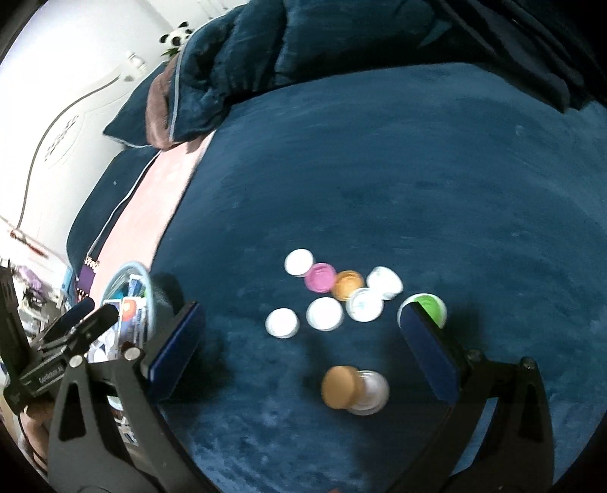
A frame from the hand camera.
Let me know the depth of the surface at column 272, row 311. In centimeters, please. Its depth is about 24.8 centimeters.
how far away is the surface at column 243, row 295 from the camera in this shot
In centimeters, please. It's roughly 27.8 centimeters from the lens.
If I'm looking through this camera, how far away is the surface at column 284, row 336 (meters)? Around 0.218 meters.
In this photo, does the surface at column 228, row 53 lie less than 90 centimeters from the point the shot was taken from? yes
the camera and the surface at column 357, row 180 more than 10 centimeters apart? yes
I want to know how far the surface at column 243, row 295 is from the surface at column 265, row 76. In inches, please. Straight line: 22.2 inches.
